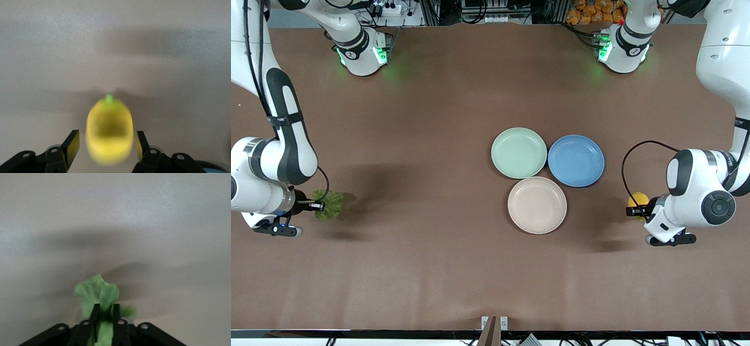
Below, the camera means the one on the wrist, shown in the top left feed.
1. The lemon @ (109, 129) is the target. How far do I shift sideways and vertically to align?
right by 0.1 inches, up by 0.6 inches
